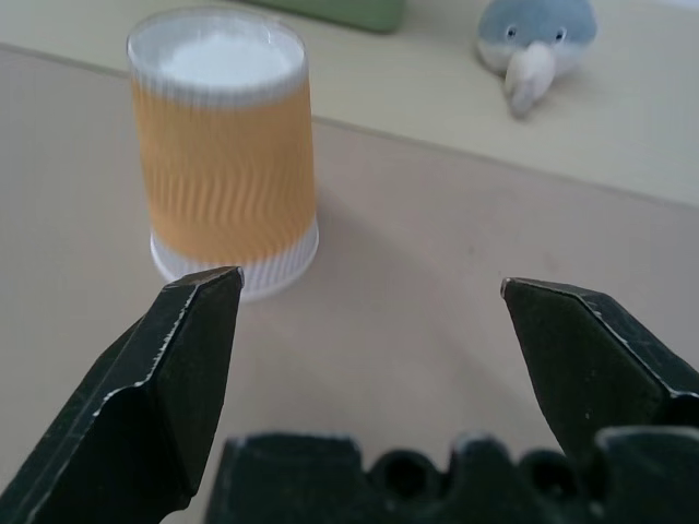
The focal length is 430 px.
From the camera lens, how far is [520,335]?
9.7 centimetres

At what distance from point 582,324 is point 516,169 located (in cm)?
22.0

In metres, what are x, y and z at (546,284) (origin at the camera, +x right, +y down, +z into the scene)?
(0.043, 0.005, 0.091)

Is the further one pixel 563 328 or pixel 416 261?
pixel 416 261

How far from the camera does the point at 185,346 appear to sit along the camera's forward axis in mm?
66

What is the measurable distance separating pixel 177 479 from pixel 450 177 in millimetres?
227

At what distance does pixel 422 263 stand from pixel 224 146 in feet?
0.363

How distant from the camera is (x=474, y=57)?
1.171 feet

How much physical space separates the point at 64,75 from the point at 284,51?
208 millimetres

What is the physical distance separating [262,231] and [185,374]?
9.9cm

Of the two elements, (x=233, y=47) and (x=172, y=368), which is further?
(x=233, y=47)

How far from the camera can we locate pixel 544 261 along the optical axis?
0.221m

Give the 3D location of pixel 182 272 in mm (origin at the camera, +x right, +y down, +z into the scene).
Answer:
(-65, 5, 174)

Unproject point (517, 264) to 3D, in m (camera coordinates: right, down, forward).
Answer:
(0.087, 0.002, 0.216)

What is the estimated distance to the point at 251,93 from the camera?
0.128m

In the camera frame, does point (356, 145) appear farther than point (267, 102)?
Yes

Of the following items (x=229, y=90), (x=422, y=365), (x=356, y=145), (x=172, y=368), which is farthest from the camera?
(x=356, y=145)

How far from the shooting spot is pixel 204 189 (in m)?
0.143

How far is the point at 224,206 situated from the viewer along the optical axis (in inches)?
5.83

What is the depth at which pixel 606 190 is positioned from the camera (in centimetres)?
27.3

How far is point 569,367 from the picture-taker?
78mm

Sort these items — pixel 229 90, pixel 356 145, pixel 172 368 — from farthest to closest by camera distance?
pixel 356 145
pixel 229 90
pixel 172 368

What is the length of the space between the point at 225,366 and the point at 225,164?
7.5cm
